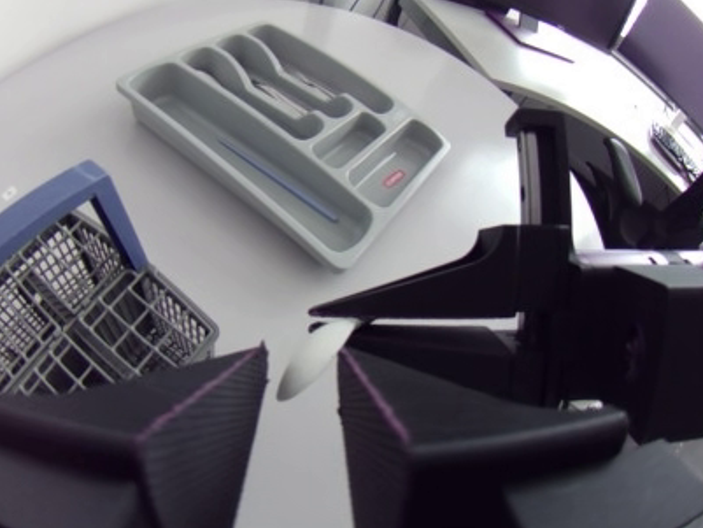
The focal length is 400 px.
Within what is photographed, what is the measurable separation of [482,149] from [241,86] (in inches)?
15.33

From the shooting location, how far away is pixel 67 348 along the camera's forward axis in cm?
17.8

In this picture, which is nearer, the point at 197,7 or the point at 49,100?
the point at 49,100

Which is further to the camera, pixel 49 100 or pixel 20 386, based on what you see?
pixel 49 100

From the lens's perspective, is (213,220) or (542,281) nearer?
(542,281)

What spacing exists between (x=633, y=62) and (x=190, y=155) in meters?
2.213

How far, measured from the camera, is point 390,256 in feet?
1.426

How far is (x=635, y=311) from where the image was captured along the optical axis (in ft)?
0.317

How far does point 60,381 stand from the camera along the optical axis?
17.0 cm

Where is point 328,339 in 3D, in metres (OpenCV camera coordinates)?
(-0.008, 0.026, 0.136)

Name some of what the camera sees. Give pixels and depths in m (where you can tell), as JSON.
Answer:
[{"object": "grey plastic drawer organizer", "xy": [246, 186], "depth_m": 0.369}, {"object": "small red-and-white sticker", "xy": [398, 179]}]

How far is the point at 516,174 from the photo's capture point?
603mm

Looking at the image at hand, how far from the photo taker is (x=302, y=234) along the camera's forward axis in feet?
1.211

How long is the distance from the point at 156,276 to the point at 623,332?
0.233m

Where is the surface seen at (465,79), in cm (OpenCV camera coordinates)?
(24.4, -37.8, 74.1)

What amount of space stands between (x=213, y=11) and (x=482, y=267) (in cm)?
78.1

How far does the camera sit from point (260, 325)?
351 mm

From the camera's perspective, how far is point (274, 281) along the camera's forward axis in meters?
0.377
